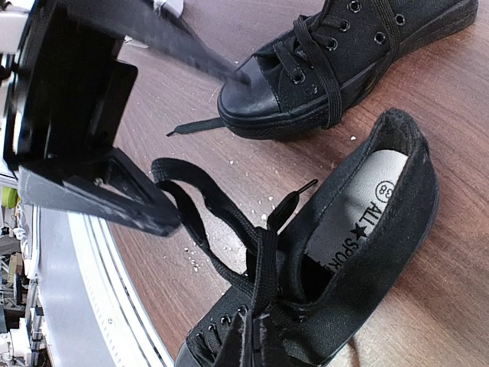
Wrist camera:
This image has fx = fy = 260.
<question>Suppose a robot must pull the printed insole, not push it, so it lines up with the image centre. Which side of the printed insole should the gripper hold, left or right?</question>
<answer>left</answer>
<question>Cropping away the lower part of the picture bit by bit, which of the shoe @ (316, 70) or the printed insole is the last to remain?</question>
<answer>the shoe</answer>
